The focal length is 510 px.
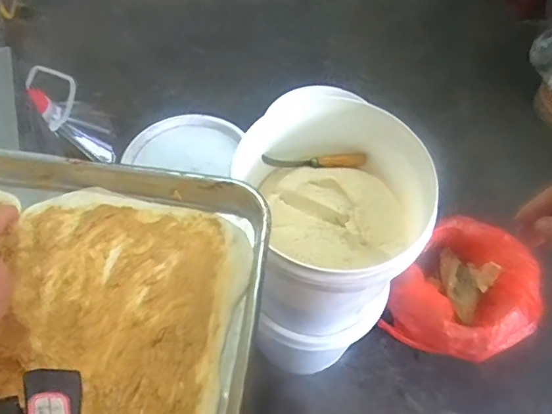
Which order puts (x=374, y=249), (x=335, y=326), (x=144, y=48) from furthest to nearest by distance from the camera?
(x=144, y=48) → (x=335, y=326) → (x=374, y=249)

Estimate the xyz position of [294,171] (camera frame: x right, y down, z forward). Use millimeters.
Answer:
(32, -59, 856)

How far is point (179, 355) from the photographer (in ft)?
1.208

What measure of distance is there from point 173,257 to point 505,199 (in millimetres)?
1228

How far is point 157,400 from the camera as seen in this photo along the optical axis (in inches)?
13.92

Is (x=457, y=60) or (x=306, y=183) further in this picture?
(x=457, y=60)

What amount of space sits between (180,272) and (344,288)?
1.085ft

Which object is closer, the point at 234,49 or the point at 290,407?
the point at 290,407

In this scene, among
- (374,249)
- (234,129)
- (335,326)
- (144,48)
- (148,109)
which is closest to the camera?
(374,249)

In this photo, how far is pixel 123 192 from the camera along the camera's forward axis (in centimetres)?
43.9

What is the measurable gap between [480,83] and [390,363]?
1066 millimetres

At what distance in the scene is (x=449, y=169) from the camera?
146.4cm

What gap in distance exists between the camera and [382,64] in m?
1.991

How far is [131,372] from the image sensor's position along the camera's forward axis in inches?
14.31

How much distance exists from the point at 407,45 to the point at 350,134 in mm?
1250

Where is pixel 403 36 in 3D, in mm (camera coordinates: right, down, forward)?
(490, -653, 1918)

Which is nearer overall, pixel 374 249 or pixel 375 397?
pixel 374 249

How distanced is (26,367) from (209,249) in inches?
5.95

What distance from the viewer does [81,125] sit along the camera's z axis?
109.3cm

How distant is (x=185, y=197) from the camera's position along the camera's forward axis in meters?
0.432

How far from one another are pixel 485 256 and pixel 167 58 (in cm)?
122.8

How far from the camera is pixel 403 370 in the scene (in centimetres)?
126.1

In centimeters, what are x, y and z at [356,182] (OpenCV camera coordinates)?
(13.6, -4.2, 85.1)
